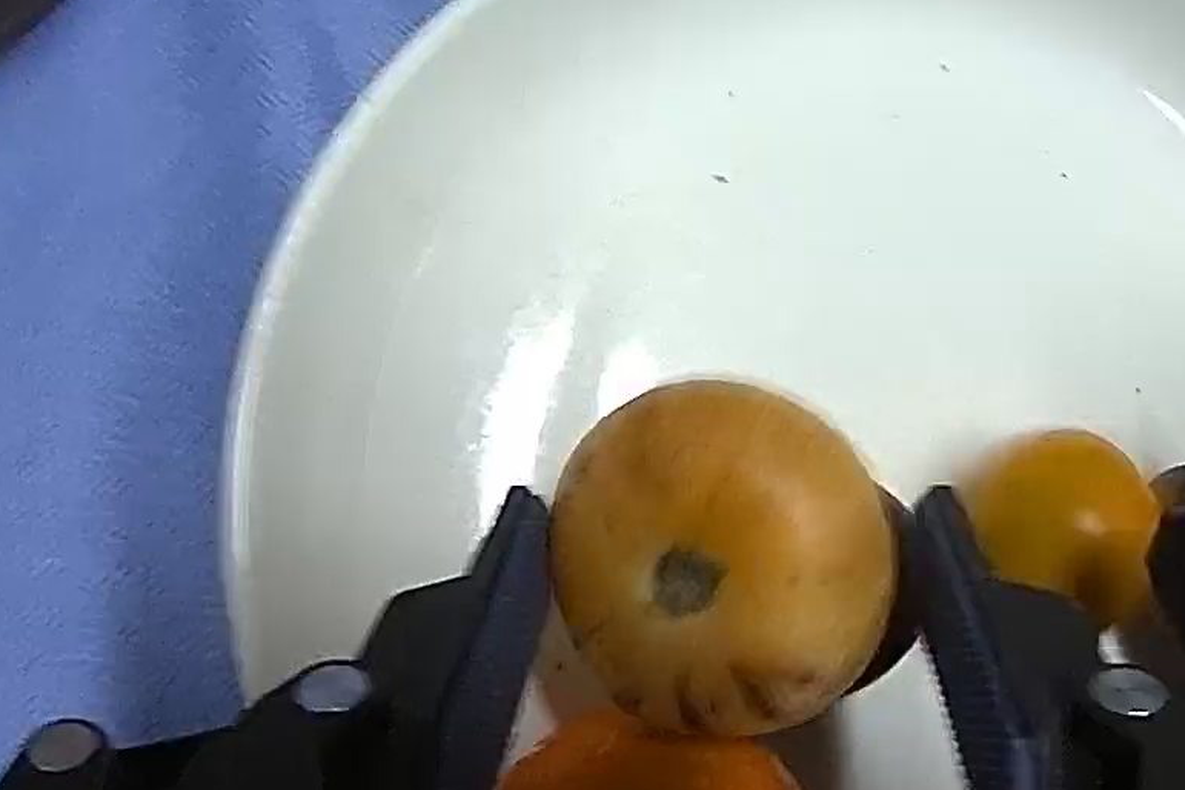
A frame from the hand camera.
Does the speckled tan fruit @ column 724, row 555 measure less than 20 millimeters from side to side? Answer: no
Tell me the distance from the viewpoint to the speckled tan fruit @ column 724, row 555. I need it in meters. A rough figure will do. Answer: about 0.11 meters
